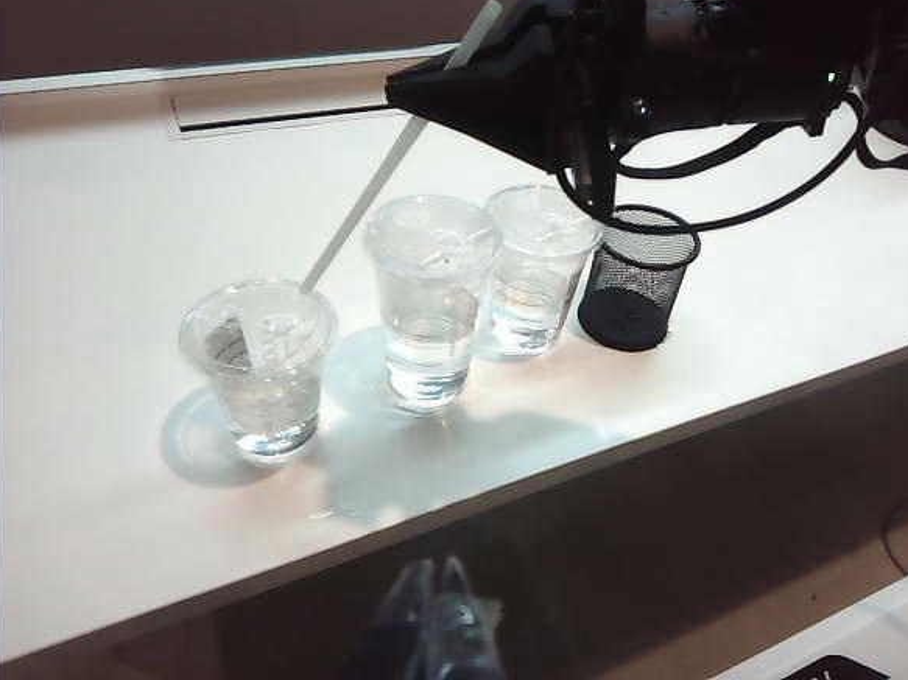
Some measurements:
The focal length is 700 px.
How far must the end effector move forward until its tips are level with the cup located at column 259, row 336?
[A] 32.9cm [B] 22.0cm [C] 49.1cm
[A]
At what distance from the camera does the straw located at column 480, row 27 appear?
[A] 32.2cm [B] 20.2cm
[A]
Determine whether the cup located at column 259, row 336 is positioned to the right of the gripper in the frame.
[A] No [B] Yes
[A]
